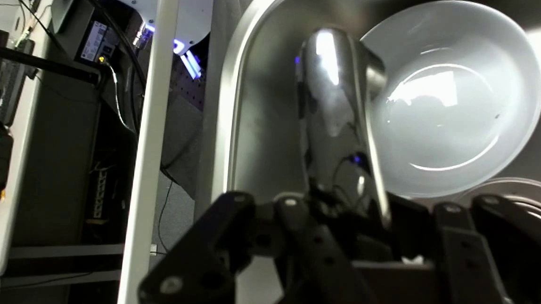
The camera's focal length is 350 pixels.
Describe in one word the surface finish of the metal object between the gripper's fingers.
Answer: shiny
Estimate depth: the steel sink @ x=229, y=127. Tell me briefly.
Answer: Around 13.6 inches.
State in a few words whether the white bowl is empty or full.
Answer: It looks empty
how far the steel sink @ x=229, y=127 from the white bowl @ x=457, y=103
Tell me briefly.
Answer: Straight line: 9.0 inches.
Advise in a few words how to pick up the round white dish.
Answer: Grip its rim gently
